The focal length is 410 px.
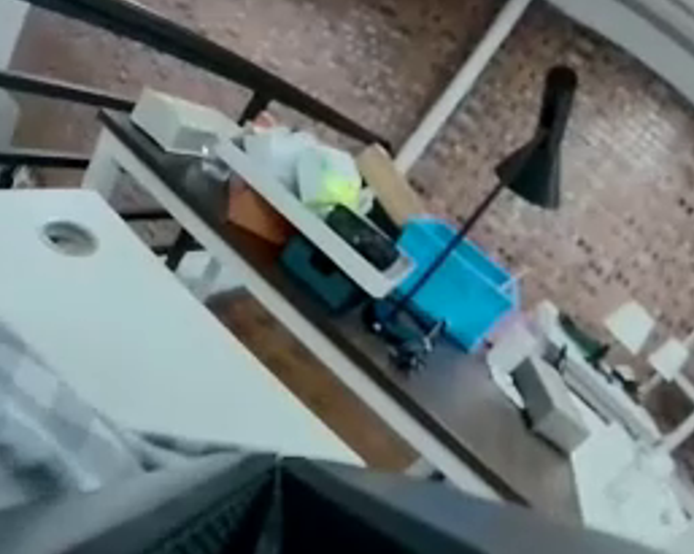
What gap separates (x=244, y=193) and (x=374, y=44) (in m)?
2.530

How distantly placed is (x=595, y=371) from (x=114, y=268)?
2.059 meters

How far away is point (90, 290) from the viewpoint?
0.355 metres

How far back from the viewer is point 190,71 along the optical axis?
3.185 meters

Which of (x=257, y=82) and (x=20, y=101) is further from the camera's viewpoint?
(x=20, y=101)

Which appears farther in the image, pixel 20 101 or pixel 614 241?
pixel 20 101

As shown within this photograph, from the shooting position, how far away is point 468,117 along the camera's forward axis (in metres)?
2.538

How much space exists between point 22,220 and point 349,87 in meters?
2.771

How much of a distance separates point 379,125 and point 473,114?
25.09 inches

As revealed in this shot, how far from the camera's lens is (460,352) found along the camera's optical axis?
0.868 metres

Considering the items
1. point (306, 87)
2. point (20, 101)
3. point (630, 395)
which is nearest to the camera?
point (630, 395)

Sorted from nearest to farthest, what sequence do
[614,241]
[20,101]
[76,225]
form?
[76,225], [614,241], [20,101]

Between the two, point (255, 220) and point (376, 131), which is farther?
point (376, 131)

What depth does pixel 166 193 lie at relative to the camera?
705mm

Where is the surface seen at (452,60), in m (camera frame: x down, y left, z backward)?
(-1.416, -0.730, -2.520)

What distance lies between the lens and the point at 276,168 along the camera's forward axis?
66.9cm

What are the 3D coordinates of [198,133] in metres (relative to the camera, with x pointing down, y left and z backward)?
(-0.309, 0.312, -0.803)

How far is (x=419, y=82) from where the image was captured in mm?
2610

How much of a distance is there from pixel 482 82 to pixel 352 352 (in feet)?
8.121

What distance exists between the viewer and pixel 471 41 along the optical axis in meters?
2.460

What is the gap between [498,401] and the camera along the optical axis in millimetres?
780

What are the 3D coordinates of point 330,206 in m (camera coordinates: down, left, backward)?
(-0.120, 0.026, -0.688)

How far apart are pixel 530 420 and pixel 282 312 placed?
21.46 inches
